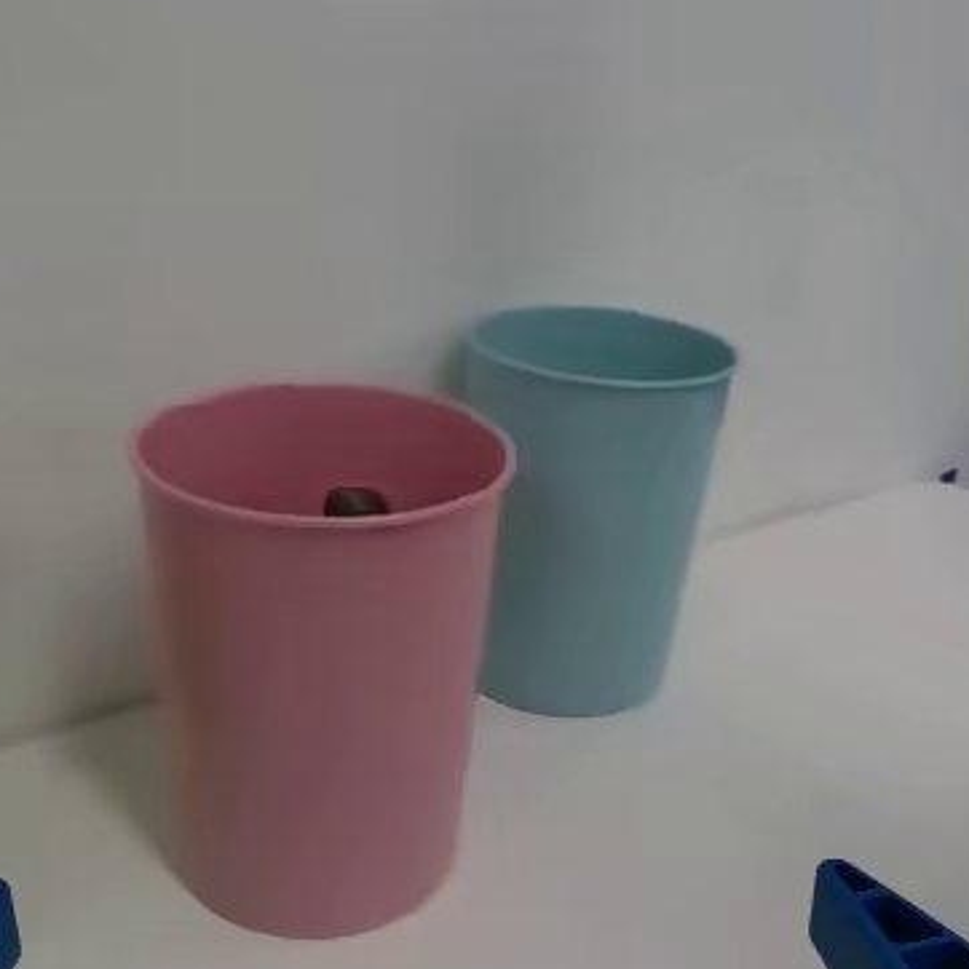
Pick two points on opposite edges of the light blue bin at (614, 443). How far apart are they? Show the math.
Physical size ≈ 26.4 cm
Edge pixels: (600, 309), (600, 713)
Apparent size = 713 - 309 = 404 px
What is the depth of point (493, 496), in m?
0.426
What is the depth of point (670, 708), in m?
0.683
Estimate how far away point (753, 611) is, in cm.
80.3
